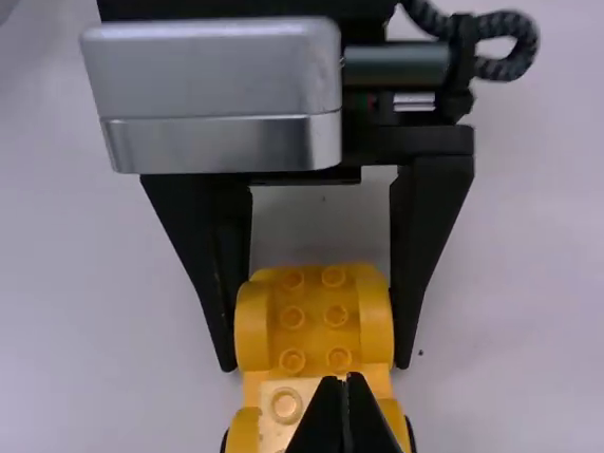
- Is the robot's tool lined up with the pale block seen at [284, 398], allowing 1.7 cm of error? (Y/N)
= N.
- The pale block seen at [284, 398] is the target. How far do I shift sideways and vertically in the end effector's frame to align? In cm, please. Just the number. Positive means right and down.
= [-1.9, 3.3]
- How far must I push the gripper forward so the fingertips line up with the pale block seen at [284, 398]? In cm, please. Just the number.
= 3.1
